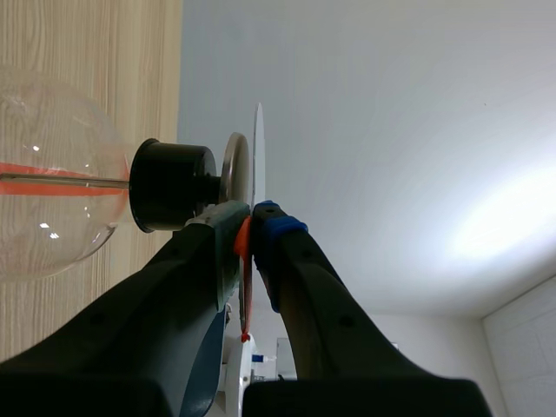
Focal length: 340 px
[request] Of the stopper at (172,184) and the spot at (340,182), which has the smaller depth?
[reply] the stopper at (172,184)
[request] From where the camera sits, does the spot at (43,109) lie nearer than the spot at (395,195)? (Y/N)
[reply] Y
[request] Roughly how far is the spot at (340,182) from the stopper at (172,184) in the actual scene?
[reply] 1.27m
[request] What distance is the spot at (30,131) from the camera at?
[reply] 0.23m
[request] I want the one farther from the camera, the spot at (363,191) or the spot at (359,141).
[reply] the spot at (363,191)
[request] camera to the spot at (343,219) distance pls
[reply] 1.59m
